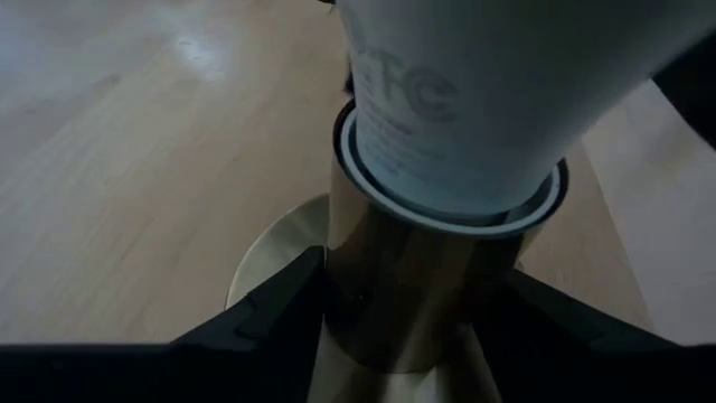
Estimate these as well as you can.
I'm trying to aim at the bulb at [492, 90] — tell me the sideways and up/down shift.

0.6 cm to the right / 5.3 cm up

